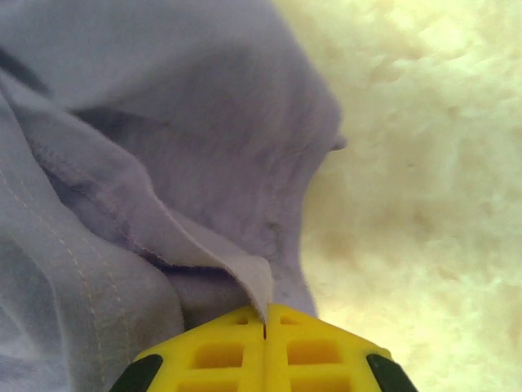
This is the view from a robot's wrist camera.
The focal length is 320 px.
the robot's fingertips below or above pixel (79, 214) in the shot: below
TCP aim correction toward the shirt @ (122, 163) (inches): left by 2.1, up by 1.2
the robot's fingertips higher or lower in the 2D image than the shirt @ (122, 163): lower
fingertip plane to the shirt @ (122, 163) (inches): 2.0
